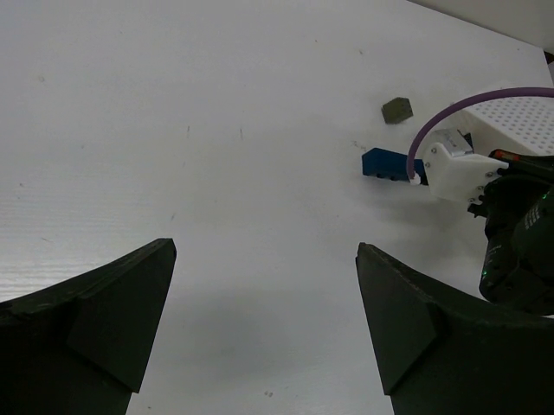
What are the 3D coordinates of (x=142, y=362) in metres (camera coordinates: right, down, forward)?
(-0.047, 0.053, 0.118)

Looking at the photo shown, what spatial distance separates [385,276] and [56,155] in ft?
1.13

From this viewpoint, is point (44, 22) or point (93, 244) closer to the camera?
point (93, 244)

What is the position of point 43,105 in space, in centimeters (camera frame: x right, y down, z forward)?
(-23.5, -10.6, 33.9)

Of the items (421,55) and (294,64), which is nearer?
(294,64)

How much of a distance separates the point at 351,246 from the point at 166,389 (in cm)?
26.4

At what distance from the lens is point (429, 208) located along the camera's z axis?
508 mm

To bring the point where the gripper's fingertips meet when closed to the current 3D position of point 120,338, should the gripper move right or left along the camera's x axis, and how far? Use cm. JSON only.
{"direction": "left", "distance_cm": 4.1}

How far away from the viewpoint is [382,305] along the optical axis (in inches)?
4.47

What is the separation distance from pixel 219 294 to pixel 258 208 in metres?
0.11

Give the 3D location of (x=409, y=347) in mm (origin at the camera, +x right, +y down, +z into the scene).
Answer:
(35, 37, 91)

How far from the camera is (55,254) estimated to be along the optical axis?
0.31 metres

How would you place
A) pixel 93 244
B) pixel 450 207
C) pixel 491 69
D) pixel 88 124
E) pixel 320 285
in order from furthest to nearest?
pixel 491 69 > pixel 450 207 > pixel 320 285 > pixel 88 124 > pixel 93 244

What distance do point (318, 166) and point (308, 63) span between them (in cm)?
15.9

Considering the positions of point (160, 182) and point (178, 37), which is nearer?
point (160, 182)

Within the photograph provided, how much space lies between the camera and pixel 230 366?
0.35m

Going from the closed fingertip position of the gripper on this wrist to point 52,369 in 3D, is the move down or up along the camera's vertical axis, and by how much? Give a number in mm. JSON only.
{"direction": "down", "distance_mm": 17}

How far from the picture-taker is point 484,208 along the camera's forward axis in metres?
0.34

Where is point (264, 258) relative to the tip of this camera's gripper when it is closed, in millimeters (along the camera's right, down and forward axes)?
(-8, 38, 239)

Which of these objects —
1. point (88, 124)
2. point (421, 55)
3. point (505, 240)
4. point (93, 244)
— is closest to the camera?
point (505, 240)

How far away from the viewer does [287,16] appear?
0.49m

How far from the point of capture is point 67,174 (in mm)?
332

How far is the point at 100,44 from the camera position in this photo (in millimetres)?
377

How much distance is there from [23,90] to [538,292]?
1.594 feet

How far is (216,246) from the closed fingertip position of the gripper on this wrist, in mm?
230

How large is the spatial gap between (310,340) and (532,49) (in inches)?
32.40

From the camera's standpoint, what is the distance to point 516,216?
0.964ft
